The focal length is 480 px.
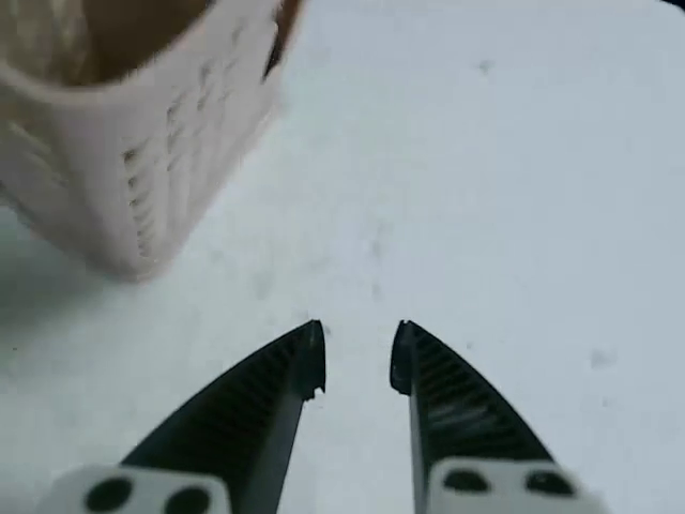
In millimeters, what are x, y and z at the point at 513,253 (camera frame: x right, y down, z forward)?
(115, 2, 316)

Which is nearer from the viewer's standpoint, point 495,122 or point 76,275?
point 76,275

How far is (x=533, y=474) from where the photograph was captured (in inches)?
3.04

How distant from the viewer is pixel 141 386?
22.6 cm

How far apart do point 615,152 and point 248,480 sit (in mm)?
387

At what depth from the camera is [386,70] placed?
31.8 centimetres

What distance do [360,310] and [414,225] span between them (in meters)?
0.065

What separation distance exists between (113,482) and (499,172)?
0.306 meters

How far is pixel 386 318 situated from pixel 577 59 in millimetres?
271

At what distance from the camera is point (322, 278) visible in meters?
0.267

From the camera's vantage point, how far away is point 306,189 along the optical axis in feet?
0.909

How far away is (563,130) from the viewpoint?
0.359m

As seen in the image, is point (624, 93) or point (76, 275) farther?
point (624, 93)

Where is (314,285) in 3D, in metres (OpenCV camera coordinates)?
(-0.012, 0.019, 0.264)

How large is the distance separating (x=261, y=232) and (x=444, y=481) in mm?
200

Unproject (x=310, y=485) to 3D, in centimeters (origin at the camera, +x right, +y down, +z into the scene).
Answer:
(-1.3, 11.6, 24.1)

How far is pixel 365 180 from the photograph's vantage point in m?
0.293

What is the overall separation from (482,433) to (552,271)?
0.863 ft

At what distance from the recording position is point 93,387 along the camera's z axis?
0.716 ft

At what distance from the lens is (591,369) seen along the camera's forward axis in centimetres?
31.4
